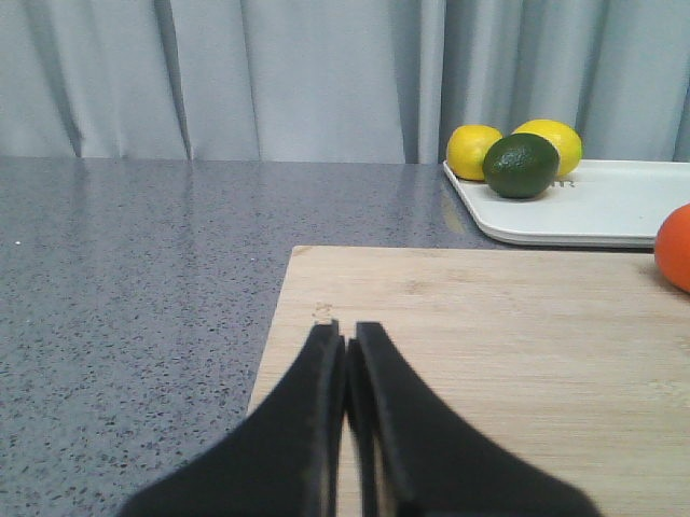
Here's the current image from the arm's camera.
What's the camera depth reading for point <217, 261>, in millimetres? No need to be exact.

393

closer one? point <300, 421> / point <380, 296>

point <300, 421>

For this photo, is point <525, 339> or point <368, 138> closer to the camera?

point <525, 339>

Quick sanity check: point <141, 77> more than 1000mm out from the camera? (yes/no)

no

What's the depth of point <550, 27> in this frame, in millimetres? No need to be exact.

664

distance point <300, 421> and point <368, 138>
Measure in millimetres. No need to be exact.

630

